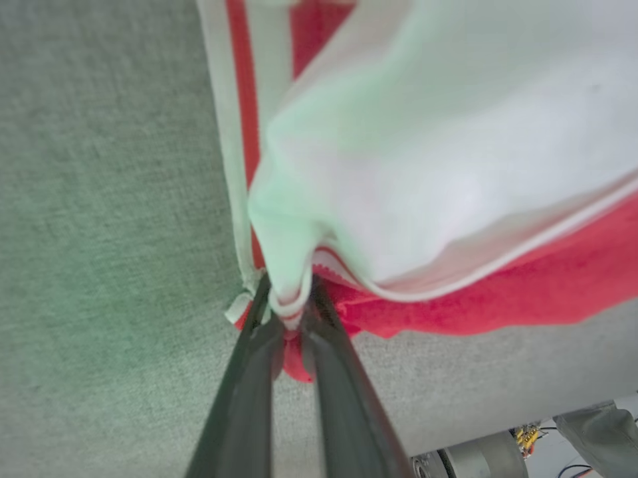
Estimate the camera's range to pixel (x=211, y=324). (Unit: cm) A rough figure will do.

Around 11 cm.

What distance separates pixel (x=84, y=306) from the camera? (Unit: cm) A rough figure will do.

Around 9 cm.

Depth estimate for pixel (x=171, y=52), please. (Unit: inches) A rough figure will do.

Around 3 in.

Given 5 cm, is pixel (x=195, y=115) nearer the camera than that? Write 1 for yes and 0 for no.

0

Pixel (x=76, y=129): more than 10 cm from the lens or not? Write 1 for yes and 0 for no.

0

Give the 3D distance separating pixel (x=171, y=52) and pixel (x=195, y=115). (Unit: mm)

Around 15 mm.

